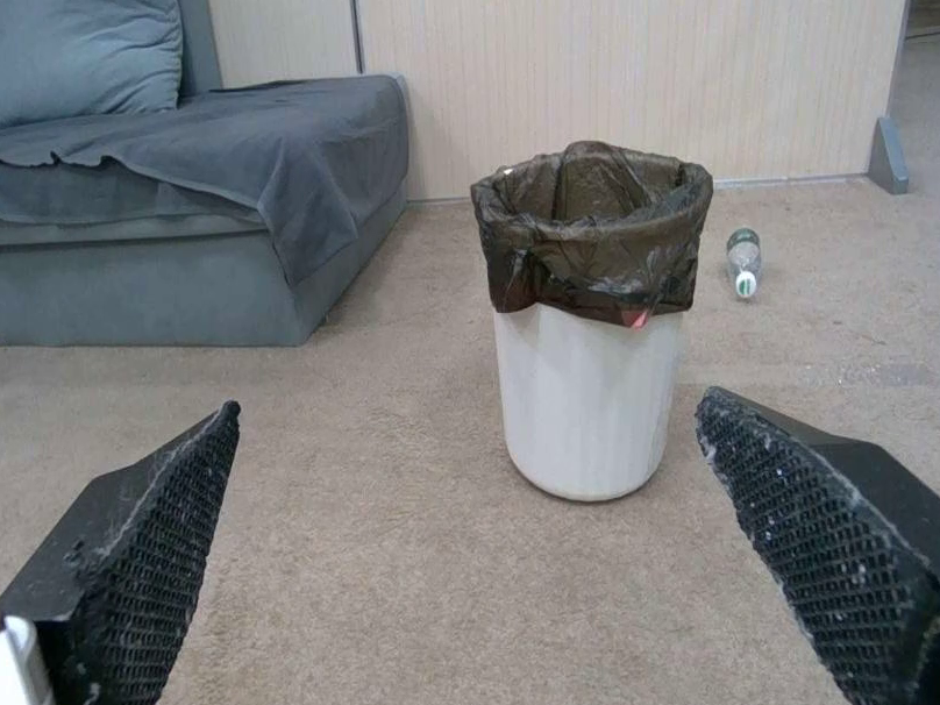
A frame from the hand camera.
Measure the width of the trash bin seen at column 609, row 381 from the image. In cm, please. 18.0 cm
